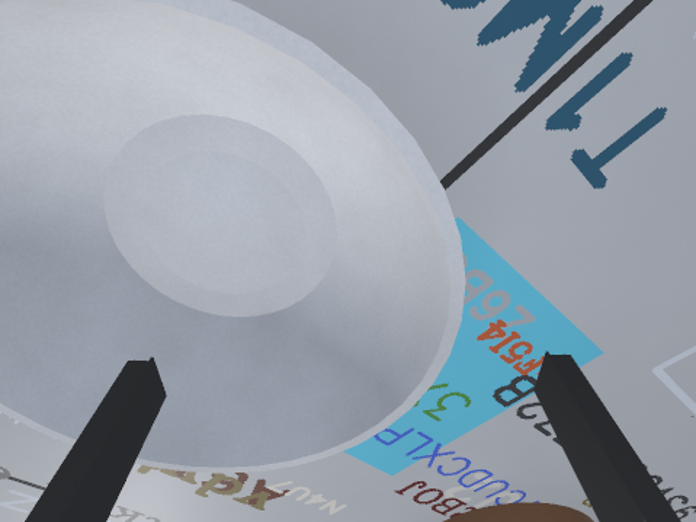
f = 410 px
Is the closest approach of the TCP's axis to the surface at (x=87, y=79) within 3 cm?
Nope.
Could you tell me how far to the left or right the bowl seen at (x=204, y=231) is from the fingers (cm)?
Around 4.2 cm left.
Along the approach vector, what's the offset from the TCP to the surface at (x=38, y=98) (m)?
Around 0.022 m to go.
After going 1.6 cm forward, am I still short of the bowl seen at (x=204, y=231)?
Yep.
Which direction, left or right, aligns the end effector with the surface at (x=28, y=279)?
Looks like left.
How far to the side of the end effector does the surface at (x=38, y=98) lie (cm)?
I'd say 6.3 cm left.
